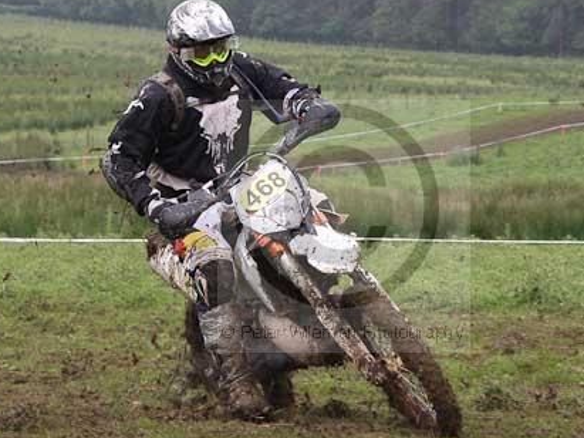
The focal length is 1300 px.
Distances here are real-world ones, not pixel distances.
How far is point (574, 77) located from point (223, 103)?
208ft

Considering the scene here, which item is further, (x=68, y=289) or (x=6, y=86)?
(x=6, y=86)

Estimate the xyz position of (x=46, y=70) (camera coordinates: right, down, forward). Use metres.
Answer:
(-11.97, -7.23, 63.73)

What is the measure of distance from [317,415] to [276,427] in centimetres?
73

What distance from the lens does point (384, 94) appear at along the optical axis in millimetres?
49990

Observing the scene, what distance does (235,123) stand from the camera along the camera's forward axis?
911cm

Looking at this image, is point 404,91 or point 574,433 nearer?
point 574,433

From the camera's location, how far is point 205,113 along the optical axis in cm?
893

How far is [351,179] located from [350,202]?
17.6 feet

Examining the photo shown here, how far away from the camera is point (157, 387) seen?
962 centimetres

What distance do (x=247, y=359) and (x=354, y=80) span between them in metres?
52.3

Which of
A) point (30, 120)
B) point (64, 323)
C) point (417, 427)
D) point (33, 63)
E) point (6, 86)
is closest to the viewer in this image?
point (417, 427)

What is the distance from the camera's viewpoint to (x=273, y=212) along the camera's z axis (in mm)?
7945

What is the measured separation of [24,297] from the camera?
13507 millimetres

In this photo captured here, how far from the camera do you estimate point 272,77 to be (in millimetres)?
9277

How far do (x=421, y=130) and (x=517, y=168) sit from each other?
7148 millimetres

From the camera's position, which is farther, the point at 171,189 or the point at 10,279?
the point at 10,279

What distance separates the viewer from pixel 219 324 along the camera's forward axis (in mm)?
8365

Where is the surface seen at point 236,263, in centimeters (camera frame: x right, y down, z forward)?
(-36, 29, 839)

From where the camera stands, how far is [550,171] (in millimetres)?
29202

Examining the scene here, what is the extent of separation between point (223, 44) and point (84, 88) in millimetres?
44220

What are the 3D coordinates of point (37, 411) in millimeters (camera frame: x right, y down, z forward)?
(-1641, 1243, 8432)

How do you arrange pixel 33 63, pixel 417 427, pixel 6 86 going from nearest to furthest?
pixel 417 427 < pixel 6 86 < pixel 33 63
